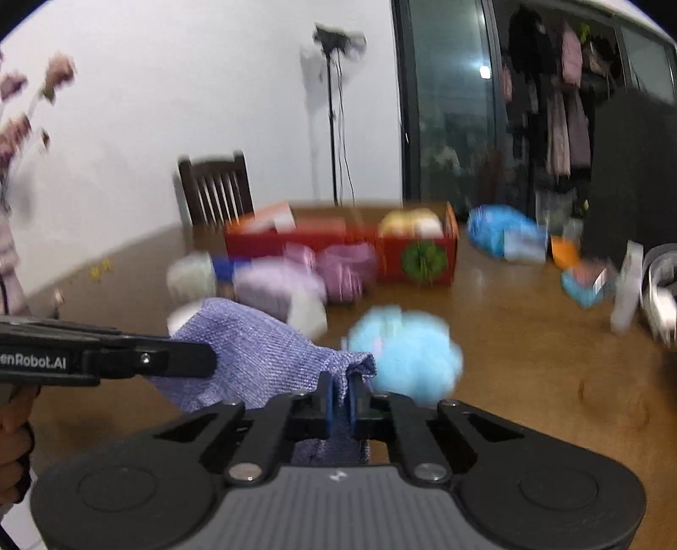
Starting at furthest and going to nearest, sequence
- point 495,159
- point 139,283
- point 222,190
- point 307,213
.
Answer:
point 495,159
point 222,190
point 307,213
point 139,283

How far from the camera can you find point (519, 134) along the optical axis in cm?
259.5

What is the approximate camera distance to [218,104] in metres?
1.032

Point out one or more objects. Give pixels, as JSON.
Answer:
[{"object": "cloth", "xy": [254, 351]}]

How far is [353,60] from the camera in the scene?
1.511m

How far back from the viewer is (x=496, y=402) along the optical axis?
0.646ft

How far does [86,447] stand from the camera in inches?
6.24

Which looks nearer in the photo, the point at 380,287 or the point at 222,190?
the point at 380,287

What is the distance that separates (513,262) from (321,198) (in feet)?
5.769

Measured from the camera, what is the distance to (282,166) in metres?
1.610

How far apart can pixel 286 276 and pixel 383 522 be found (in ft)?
0.981

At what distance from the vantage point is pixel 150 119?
0.751m

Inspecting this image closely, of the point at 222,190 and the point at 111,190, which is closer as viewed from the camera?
the point at 111,190

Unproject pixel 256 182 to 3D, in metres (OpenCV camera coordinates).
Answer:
(-0.403, -0.601, 1.407)

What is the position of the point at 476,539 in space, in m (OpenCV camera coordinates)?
(0.022, 0.038, 0.037)

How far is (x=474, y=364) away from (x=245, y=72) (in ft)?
5.062

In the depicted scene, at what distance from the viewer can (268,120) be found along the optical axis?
139.0 centimetres

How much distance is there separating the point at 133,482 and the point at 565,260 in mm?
598
